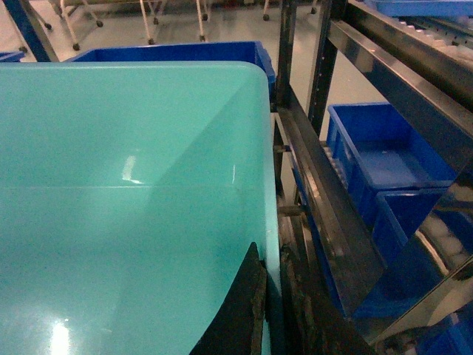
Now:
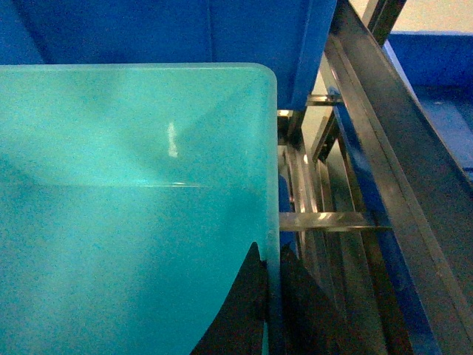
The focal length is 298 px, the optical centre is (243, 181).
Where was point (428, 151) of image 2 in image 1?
[327, 166]
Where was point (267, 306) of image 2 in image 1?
on the gripper
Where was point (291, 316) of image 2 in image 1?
on the gripper
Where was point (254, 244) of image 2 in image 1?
on the gripper
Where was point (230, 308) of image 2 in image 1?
on the gripper
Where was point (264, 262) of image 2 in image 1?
on the gripper
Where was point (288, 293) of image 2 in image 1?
on the gripper
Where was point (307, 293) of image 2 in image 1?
on the gripper
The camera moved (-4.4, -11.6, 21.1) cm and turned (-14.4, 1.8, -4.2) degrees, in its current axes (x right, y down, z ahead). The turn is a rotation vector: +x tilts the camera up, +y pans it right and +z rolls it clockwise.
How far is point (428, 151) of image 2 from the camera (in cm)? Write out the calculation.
In image 1: (327, 166)
Lens distortion: small
Without the rotation = (327, 166) rotated by (14.4, -1.8, 4.2) degrees = (324, 95)
Disparity in x = 324 - 428 = -104 px
Pixels from centre = 324 - 243 = 81 px
Depth = (focal length * move right - pixels from centre * move ahead) / disparity = (298 * (-4.4) - 81 * 21.1) / (-104) = (-1311.2 - 1709.1) / (-104) = -3020.3 / (-104) = 29.0 cm
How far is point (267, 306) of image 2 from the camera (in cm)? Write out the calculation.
In image 1: it moves with the camera, so can't triangulate
Depth by eye ≈ 8.8 cm
